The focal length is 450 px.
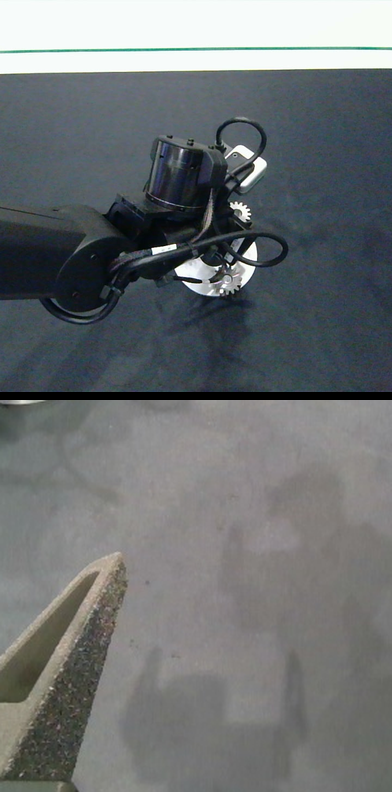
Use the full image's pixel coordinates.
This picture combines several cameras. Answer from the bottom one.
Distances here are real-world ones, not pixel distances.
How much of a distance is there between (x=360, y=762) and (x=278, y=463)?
24.2 cm

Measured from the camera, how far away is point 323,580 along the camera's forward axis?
34.2 cm

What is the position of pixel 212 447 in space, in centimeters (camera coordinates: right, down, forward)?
(1.4, -12.0, 35.8)

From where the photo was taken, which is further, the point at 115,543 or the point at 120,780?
the point at 115,543

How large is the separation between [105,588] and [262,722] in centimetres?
24.5

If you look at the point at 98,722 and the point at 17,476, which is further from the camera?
the point at 17,476

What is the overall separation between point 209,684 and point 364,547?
164 mm

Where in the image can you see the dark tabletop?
(359, 477)

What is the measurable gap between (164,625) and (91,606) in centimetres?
23.2

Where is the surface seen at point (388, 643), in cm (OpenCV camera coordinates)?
(15.2, 3.7, 33.4)

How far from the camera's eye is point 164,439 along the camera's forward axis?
1.177ft

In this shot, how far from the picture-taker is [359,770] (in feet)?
1.05

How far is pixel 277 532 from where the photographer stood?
0.35 metres

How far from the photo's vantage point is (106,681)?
315 mm

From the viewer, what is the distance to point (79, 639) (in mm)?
98

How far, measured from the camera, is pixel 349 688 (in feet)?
1.08

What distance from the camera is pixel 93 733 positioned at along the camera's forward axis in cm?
32.7

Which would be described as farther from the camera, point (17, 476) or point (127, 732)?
point (17, 476)
